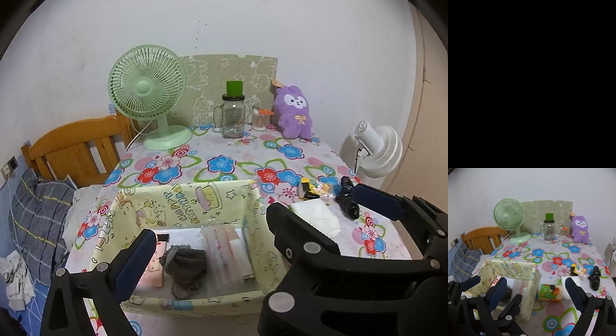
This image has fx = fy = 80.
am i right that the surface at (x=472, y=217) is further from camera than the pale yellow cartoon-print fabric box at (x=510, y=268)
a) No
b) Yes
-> b
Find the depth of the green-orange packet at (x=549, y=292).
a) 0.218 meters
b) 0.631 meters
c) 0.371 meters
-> a
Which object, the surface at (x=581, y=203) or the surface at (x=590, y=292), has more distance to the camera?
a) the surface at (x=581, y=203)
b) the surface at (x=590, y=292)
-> a
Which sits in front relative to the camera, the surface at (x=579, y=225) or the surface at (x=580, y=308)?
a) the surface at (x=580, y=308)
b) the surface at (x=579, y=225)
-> a
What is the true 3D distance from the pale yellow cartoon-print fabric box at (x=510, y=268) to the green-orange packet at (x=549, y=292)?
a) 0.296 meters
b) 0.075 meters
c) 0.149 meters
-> c
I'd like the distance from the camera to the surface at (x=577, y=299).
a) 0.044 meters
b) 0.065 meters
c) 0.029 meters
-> b
